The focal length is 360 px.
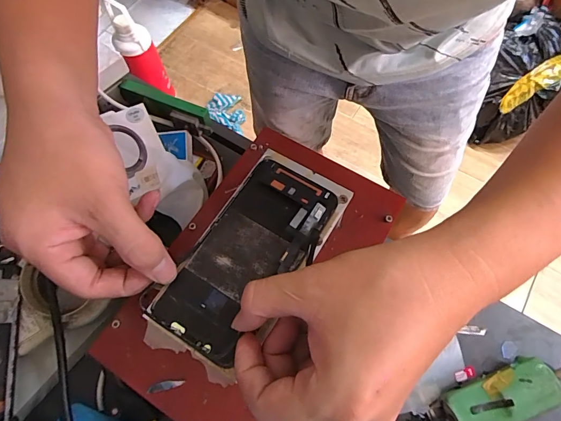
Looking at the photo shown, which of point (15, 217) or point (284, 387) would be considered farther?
point (15, 217)

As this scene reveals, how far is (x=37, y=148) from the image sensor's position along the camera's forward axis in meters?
0.208

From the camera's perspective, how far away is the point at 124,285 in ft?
0.809

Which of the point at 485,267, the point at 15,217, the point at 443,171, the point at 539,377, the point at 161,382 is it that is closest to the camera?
the point at 485,267

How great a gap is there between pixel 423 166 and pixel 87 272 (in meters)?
0.562

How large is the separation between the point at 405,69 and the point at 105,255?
408mm

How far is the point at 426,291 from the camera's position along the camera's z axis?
0.177 meters

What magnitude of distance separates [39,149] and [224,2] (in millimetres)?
1753

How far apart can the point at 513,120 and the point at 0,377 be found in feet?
4.827

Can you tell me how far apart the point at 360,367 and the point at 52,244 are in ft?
0.606

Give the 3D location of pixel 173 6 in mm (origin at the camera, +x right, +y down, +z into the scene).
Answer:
(-504, -967, 1733)

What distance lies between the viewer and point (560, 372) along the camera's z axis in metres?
0.333

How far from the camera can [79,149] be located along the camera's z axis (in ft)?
0.707

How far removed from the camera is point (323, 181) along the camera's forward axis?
0.948 feet

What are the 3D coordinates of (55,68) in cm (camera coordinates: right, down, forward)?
(-13.7, -8.7, 22.5)

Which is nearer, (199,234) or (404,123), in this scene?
(199,234)

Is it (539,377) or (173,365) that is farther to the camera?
(539,377)

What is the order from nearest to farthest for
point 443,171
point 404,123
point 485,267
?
point 485,267 → point 404,123 → point 443,171

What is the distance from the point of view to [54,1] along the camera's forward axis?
0.251 meters

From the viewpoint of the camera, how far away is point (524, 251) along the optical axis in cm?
18.5

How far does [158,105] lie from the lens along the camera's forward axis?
17.67 inches

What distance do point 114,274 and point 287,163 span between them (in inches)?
5.97

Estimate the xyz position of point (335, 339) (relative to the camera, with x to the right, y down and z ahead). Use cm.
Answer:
(2.7, 6.2, 17.6)
